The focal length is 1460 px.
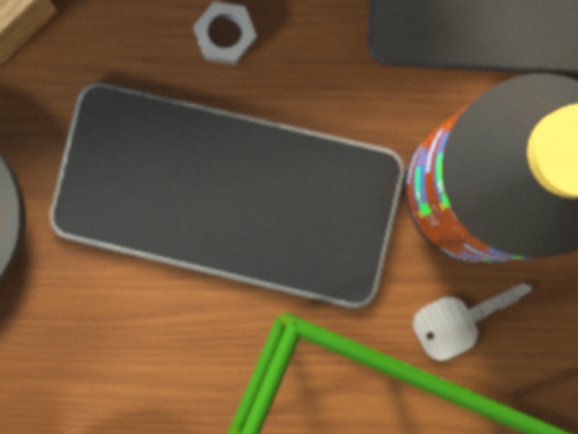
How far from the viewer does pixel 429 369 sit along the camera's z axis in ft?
2.271

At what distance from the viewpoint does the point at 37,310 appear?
27.00 inches

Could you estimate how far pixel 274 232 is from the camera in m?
0.684

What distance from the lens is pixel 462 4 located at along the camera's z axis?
0.692m
